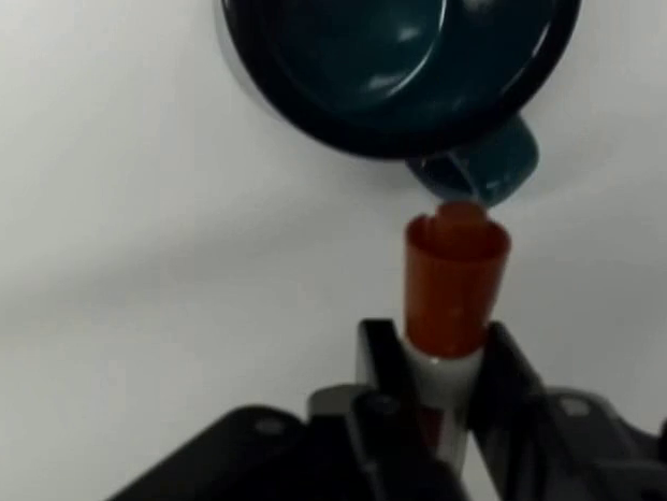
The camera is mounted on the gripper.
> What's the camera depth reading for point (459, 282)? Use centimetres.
14.2 centimetres from the camera.
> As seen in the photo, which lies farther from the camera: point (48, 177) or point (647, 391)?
Point (647, 391) sits farther back.
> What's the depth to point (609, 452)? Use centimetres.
Looks like 11.6 centimetres.
